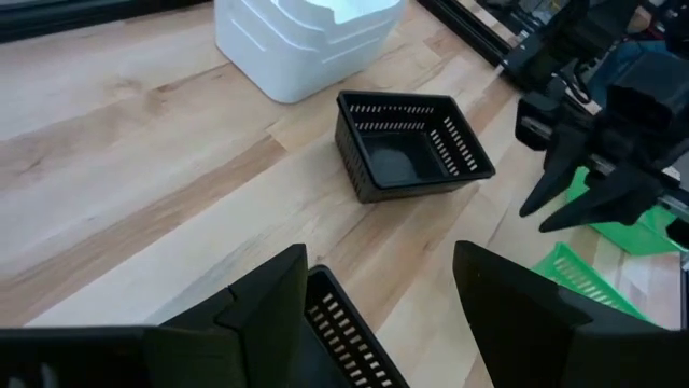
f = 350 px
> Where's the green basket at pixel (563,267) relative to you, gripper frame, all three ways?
That's 224 mm to the right, 144 mm down and 232 mm forward.
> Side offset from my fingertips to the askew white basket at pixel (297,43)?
58 mm to the left to line up with the askew white basket at pixel (297,43).
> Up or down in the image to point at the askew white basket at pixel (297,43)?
Nudge it up.
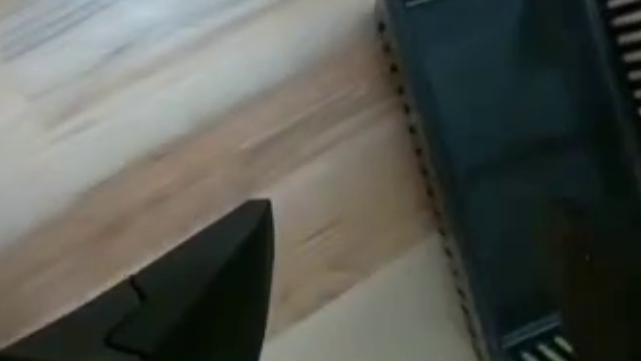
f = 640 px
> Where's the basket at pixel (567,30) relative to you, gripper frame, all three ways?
That's 72 mm to the right, 4 mm up and 140 mm forward.
